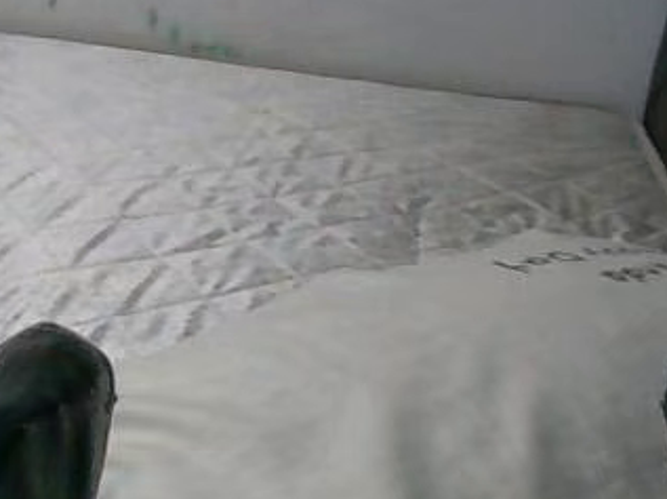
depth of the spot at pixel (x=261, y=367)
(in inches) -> 16 in
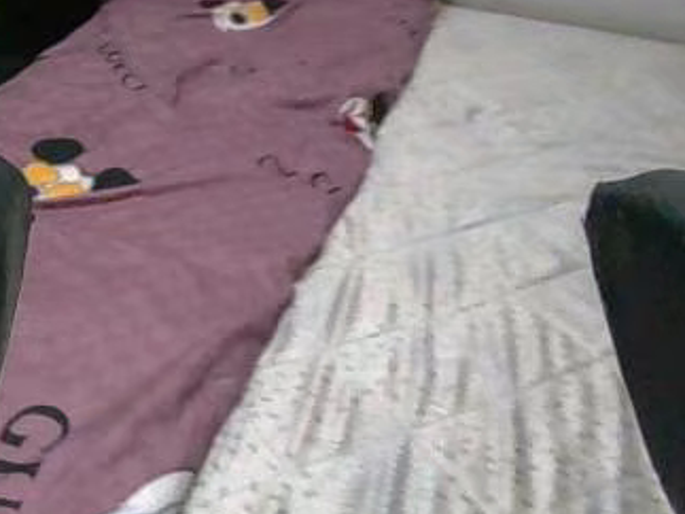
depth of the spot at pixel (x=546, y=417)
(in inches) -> 26 in
